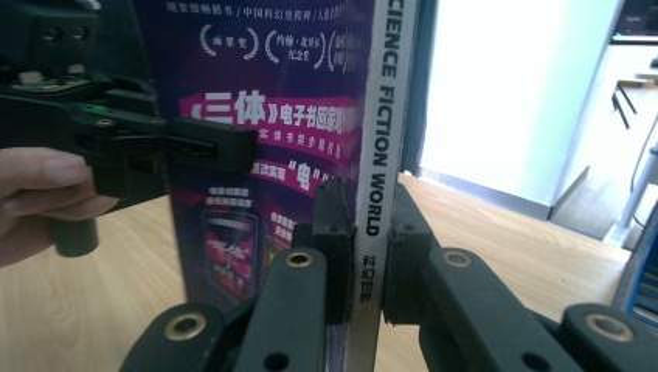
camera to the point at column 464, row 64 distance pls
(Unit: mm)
approximately 1636 millimeters
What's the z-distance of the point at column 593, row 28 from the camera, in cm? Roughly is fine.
approximately 126 centimeters
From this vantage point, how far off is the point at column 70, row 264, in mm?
approximately 370 millimeters
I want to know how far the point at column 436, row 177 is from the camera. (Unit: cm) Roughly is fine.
approximately 195 centimeters
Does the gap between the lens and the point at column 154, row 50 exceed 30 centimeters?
no
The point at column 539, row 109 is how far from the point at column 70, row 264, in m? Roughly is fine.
approximately 1.68 meters
